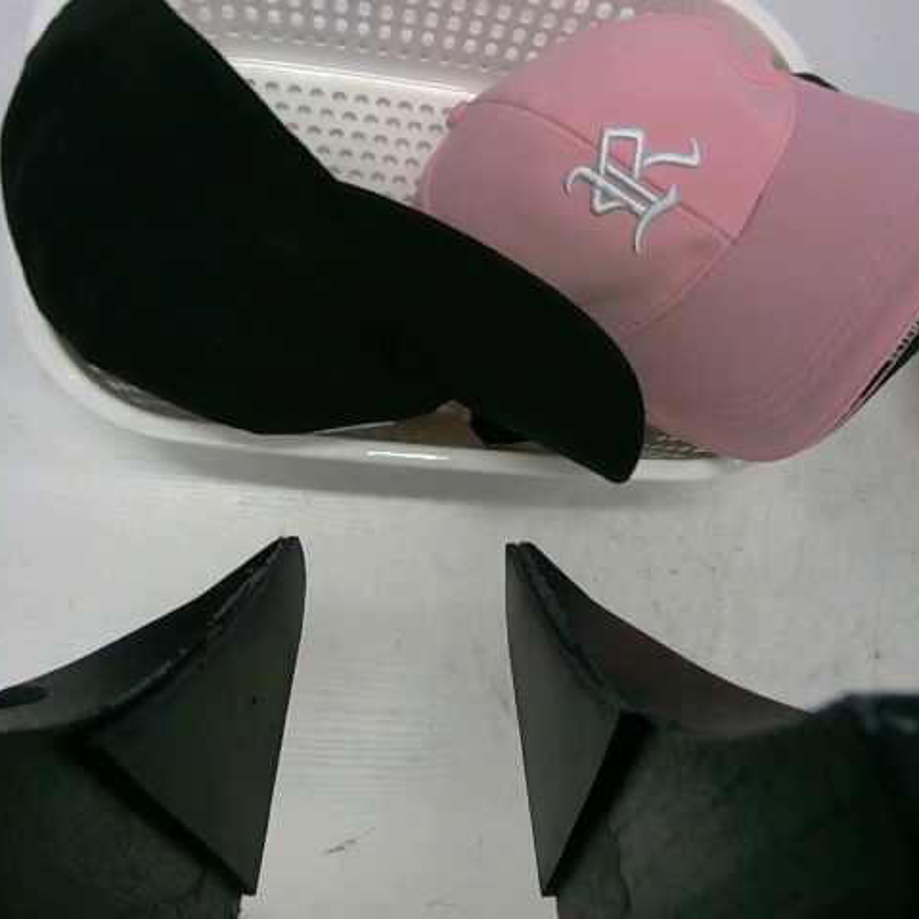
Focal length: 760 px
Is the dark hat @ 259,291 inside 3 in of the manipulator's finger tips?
no

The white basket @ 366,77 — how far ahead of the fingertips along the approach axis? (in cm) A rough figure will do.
34 cm

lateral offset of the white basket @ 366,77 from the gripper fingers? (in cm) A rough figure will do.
4 cm left

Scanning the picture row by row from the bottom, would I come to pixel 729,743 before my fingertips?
yes

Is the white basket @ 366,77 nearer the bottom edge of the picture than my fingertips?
no

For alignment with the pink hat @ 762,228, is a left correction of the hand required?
no

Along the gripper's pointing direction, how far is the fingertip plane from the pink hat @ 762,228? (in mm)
173 mm

